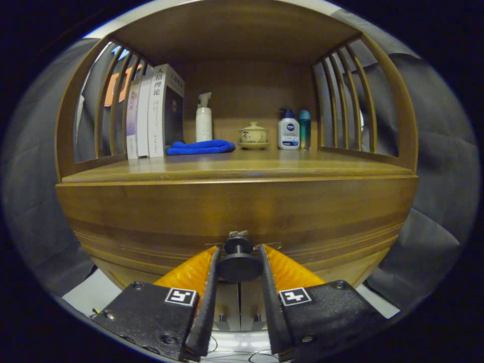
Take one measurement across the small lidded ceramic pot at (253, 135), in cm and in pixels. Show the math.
Physical size ≈ 7.1 cm
Opposite edges: (240, 135), (267, 135)
Apparent size = 267 − 240 = 27 px
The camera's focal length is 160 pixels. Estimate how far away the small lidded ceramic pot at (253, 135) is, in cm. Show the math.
Depth = focal length × physical size / apparent size = 160 × 7.1 / 27 = 42.1 cm
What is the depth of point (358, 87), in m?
0.225
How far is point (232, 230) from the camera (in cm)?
14.0
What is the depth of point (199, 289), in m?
0.073
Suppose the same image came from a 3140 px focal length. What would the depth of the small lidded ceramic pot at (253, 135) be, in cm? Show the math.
Depth = focal length × physical size / apparent size = 3140 × 7.1 / 27 = 825.7 cm
